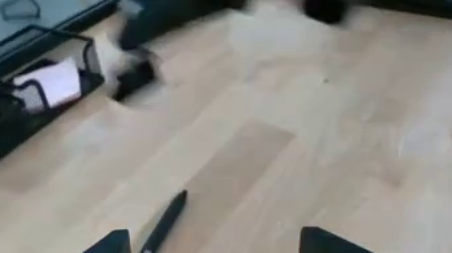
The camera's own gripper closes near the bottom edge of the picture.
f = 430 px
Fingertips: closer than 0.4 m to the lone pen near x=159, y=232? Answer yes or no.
yes

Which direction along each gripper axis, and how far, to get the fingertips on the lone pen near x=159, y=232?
0.020 m left, 0.093 m down and 0.177 m forward

